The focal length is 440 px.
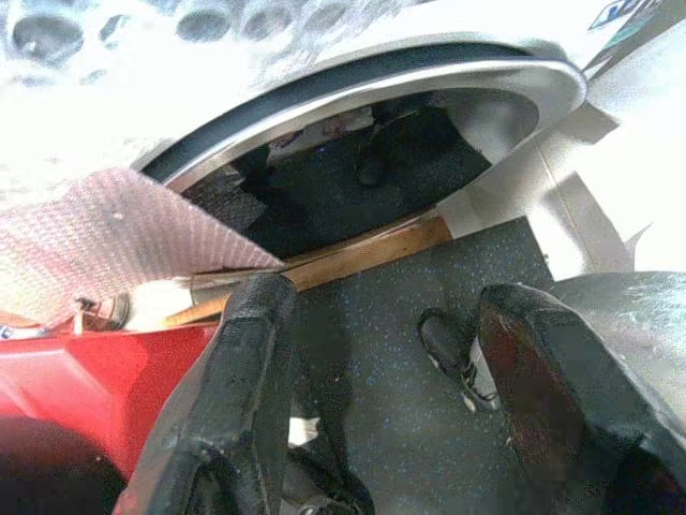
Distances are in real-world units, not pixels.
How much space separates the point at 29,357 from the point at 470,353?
0.590m

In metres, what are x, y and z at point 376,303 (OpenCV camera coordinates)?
(0.053, 0.080, 0.746)

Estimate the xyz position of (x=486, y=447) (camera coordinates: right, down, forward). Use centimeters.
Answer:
(23.1, 31.5, 70.8)

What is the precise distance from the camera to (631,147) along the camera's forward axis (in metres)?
0.452

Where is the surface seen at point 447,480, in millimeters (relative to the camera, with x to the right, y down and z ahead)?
(164, 361, 696)

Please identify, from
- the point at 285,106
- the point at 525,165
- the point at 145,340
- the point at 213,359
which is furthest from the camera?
the point at 525,165

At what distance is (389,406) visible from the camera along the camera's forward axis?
2.334 feet

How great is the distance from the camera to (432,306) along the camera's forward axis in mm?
750

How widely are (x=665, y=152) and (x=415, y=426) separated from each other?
51.6 centimetres

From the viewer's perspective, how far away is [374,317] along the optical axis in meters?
0.740

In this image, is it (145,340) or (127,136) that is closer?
(127,136)

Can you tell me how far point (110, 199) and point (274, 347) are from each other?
9.36 inches

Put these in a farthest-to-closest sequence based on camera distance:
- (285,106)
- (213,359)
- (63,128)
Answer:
(285,106) → (63,128) → (213,359)

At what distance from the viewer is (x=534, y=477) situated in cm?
7.9

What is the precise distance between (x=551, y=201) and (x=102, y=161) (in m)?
0.648

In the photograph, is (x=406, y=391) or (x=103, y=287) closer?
(x=103, y=287)

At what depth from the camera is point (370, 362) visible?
2.375 ft

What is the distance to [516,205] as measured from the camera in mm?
789

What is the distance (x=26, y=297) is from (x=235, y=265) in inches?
7.00

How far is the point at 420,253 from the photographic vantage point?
2.521ft

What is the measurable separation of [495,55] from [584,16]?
6.8cm

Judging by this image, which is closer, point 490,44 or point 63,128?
point 63,128

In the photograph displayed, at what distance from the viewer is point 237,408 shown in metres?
0.060
